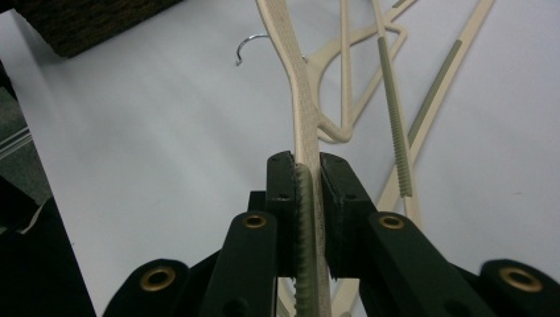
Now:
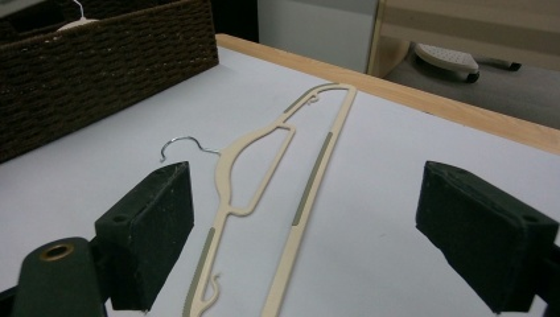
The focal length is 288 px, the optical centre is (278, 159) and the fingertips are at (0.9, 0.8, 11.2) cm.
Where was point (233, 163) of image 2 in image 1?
[323, 70]
